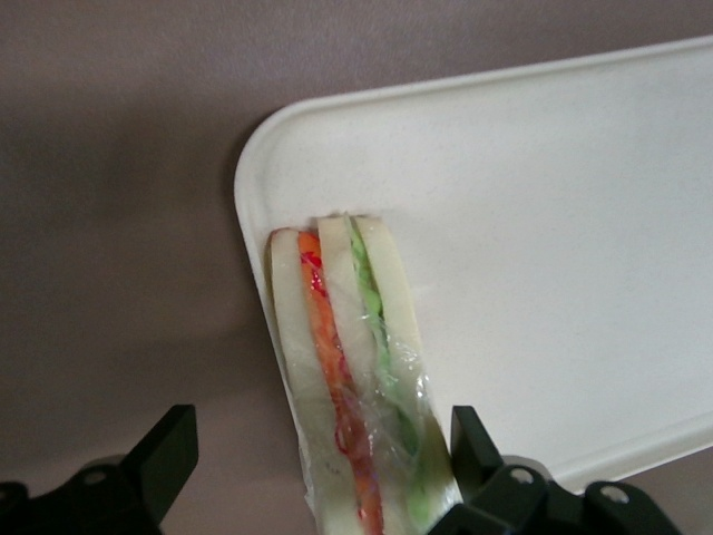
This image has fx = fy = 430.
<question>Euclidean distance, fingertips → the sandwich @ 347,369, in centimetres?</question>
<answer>2.6 centimetres</answer>
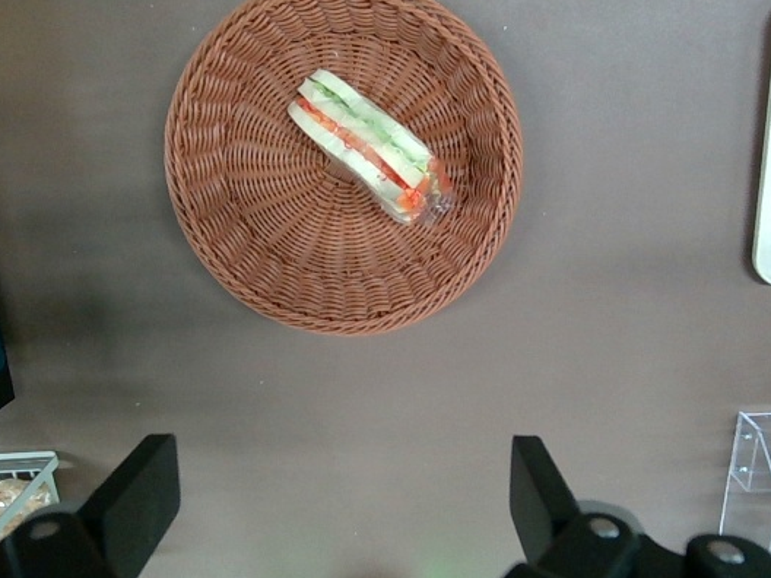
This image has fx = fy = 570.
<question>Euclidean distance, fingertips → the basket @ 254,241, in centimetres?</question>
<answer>38.6 centimetres</answer>
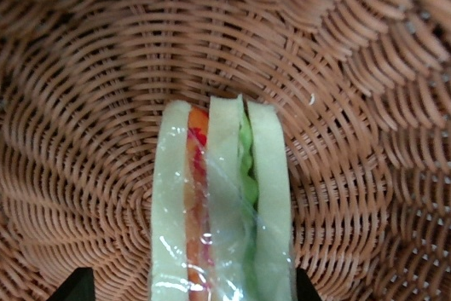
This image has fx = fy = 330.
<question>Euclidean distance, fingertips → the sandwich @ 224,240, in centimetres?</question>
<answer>6.2 centimetres</answer>
